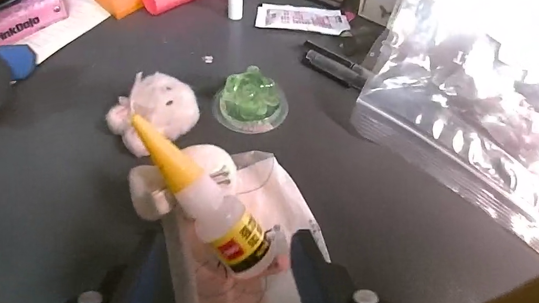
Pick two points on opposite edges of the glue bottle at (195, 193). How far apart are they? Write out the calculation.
Physical size: about 7.4 cm
Edges: (134, 129), (266, 268)
Apparent size = sqrt((266 - 134)^2 + (268 - 129)^2) = 192 px
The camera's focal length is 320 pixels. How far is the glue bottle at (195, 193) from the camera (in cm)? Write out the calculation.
Depth = focal length * physical size / apparent size = 320 * 7.4 / 192 = 12.3 cm
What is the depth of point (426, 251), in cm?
13.9
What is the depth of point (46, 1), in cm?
25.6
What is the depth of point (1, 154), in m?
0.182
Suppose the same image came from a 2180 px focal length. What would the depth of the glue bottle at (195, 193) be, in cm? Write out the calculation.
Depth = focal length * physical size / apparent size = 2180 * 7.4 / 192 = 84.0 cm
